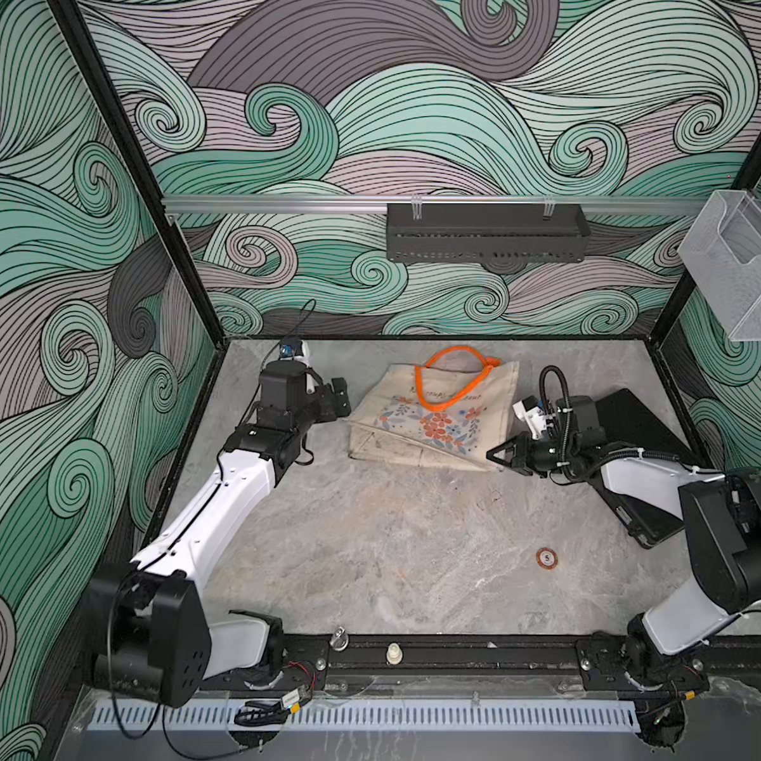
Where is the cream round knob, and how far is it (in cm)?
(395, 655), 72.6 cm
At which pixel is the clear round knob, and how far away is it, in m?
(340, 641), 0.752 m
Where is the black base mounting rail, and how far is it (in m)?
(321, 657), 0.755 m
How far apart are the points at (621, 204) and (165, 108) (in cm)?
91.0
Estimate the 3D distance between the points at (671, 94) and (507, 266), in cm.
45.0
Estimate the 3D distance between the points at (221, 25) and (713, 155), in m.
0.93
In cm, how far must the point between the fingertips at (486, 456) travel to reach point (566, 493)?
19.8
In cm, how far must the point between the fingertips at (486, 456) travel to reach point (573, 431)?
20.6
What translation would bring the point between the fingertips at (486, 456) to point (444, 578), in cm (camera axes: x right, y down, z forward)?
-8.5, 21.2, -6.2
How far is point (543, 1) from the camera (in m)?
0.73
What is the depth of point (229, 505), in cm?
50.4
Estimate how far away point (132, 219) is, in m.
0.92
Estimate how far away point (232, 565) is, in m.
0.85
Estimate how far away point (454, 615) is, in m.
0.80
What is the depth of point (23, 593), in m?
0.66
